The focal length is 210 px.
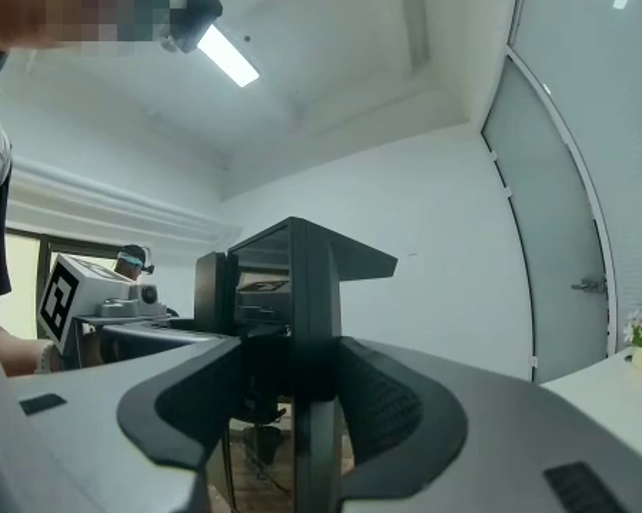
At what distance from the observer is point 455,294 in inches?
68.93

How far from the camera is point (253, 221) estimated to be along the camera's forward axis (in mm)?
2603

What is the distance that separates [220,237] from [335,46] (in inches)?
106.94

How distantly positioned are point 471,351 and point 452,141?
6.255 feet

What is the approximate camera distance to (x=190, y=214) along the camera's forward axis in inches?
75.24

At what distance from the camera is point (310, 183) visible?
2.354 meters

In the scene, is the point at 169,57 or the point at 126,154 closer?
the point at 169,57

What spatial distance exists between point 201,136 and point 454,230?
3241 millimetres

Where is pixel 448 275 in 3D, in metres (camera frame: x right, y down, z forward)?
(1.105, 0.183, 1.783)

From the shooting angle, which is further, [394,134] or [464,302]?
[394,134]

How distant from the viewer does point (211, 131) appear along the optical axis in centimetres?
240.0

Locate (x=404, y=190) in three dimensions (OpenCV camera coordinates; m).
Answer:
(0.812, -0.616, 1.970)

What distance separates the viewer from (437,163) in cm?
186.1

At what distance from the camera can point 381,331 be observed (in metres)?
1.944

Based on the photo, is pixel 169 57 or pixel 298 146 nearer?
pixel 169 57

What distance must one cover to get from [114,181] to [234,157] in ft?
5.881

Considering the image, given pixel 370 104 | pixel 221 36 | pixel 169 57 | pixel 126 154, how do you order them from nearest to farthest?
pixel 221 36 < pixel 169 57 < pixel 126 154 < pixel 370 104

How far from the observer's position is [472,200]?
1.727m

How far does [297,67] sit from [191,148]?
1.757 metres

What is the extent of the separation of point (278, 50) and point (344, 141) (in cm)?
123.1

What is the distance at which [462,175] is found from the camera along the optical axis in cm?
176.6

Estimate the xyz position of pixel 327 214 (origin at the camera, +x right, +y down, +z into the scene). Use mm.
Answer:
(73, -440, 2238)

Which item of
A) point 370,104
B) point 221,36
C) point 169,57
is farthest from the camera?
point 370,104
